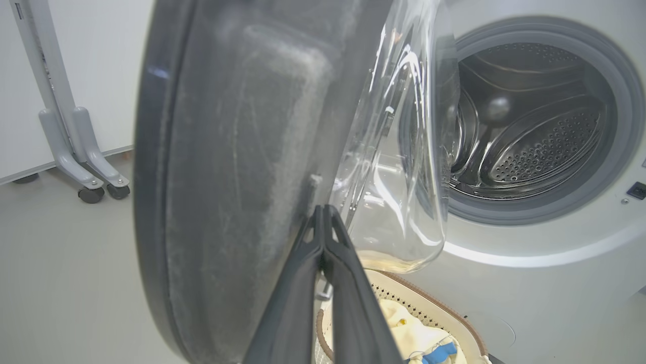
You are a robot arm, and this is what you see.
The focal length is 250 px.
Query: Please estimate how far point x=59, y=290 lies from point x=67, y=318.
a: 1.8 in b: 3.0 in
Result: b: 3.0 in
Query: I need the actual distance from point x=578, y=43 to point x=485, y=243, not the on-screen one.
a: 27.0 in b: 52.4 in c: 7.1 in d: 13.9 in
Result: d: 13.9 in
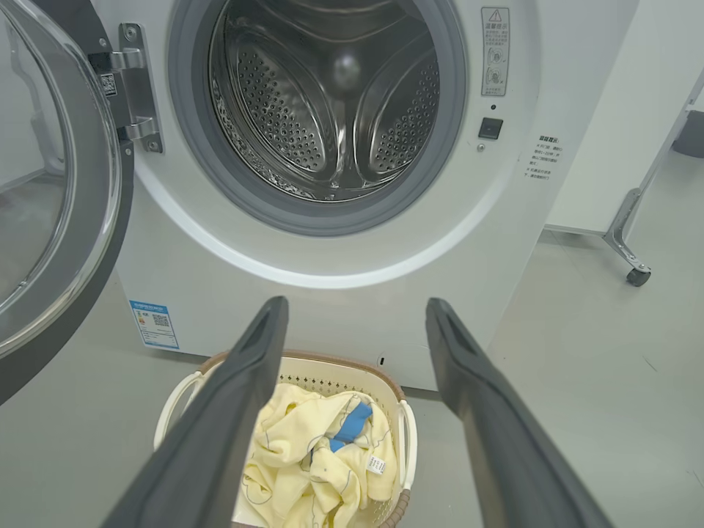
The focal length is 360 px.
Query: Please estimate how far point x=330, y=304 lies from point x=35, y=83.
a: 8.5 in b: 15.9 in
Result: b: 15.9 in
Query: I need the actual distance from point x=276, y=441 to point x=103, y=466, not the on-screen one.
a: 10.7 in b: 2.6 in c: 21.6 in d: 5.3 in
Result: a: 10.7 in
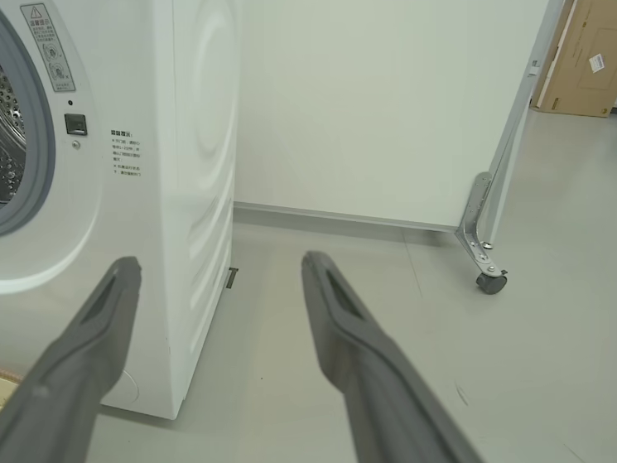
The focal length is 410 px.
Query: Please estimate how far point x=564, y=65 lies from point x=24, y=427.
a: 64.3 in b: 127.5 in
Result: b: 127.5 in
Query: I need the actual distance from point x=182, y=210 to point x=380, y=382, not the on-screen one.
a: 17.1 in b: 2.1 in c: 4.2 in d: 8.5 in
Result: a: 17.1 in
